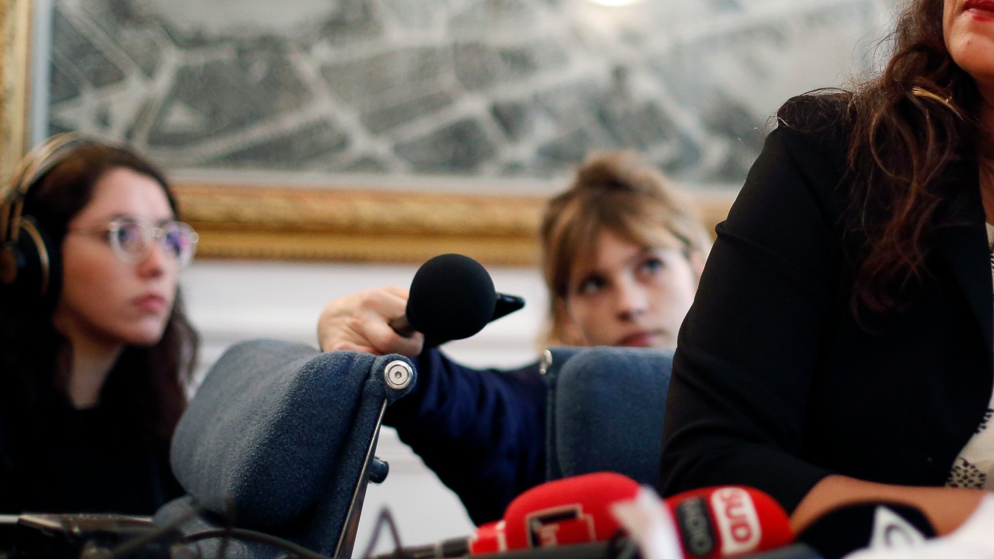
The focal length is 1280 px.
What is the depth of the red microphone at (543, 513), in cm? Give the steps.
Edges: (468, 543), (619, 524)
Real size across the line of sight ≈ 10.7 cm
Size in pixels = sqrt((619 - 468)^2 + (543 - 524)^2) = 152 px
Distance from the camera = focal length * real size / size in pixels = 1280 * 10.7 / 152 = 90.1 cm
